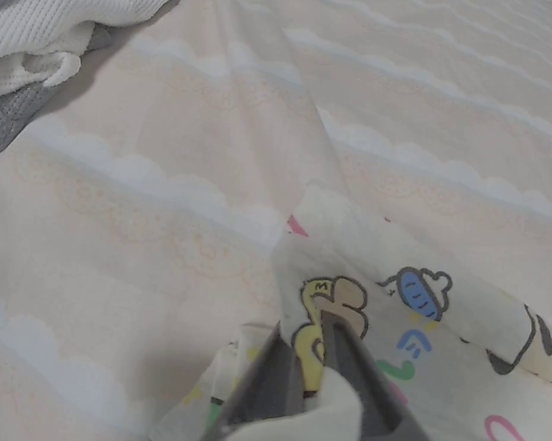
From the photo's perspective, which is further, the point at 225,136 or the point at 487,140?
the point at 487,140

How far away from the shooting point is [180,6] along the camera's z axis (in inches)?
6.67

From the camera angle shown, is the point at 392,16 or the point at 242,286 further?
the point at 392,16

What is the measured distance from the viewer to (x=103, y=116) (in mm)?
129

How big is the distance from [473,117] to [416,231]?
0.106m

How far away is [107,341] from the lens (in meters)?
0.094

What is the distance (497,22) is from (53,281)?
0.457 m

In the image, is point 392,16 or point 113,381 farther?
point 392,16

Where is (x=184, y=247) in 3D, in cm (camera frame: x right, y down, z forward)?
(-3.2, 1.0, 10.8)

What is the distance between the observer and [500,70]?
20.2 centimetres

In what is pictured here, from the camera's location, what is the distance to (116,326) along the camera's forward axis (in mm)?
96

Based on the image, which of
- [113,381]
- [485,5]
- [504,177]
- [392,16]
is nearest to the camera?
[113,381]

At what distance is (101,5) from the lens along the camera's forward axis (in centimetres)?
12.9

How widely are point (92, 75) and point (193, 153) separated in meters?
0.080

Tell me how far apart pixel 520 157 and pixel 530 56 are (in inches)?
7.70

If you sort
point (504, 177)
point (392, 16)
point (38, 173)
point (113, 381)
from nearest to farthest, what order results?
point (113, 381), point (38, 173), point (504, 177), point (392, 16)

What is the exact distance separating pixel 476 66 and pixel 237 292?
247 millimetres

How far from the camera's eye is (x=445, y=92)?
17.4cm

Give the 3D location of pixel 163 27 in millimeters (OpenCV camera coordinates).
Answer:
(-72, -113, 159)

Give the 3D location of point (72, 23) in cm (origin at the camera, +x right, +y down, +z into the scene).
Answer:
(-10.6, -9.2, 11.9)

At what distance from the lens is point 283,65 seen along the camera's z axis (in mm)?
142

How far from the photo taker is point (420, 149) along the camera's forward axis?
0.143 meters

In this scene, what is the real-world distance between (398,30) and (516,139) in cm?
12.6
